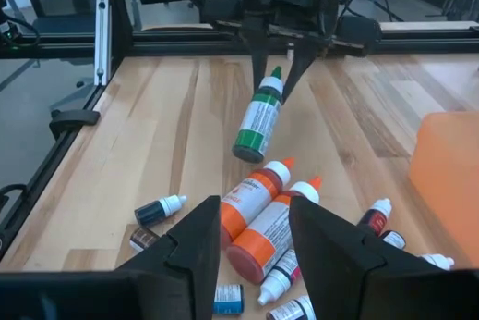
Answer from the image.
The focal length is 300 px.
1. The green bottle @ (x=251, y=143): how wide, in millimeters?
Close to 31 millimeters.
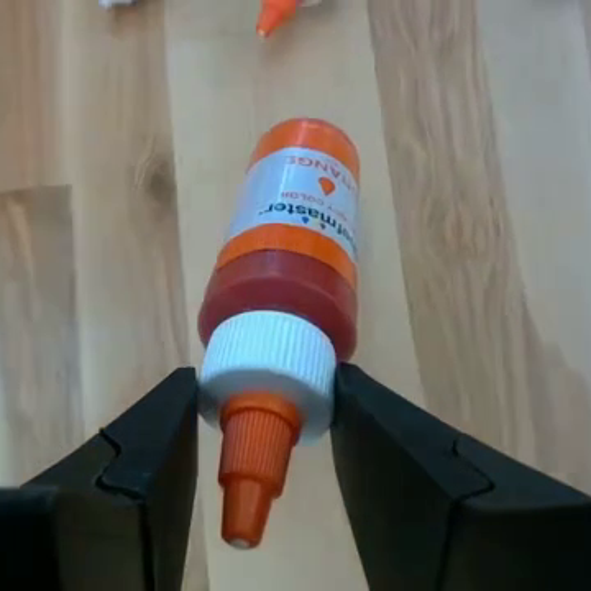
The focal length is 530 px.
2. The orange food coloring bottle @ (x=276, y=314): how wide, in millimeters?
Close to 31 millimeters.
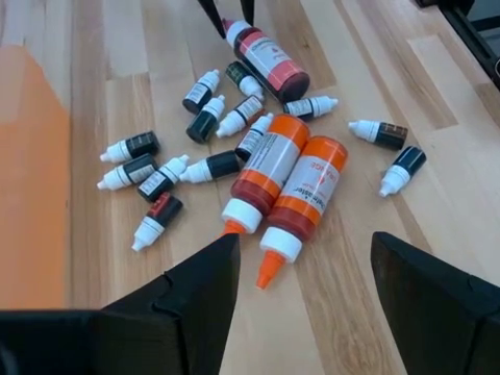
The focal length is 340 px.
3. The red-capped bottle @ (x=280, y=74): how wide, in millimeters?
Close to 32 millimeters.
